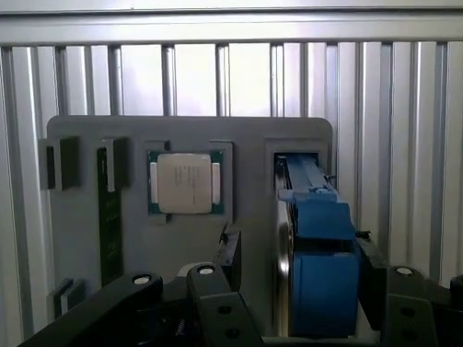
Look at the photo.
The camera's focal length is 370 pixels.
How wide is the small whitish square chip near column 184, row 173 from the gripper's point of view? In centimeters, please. Approximately 3.7cm.
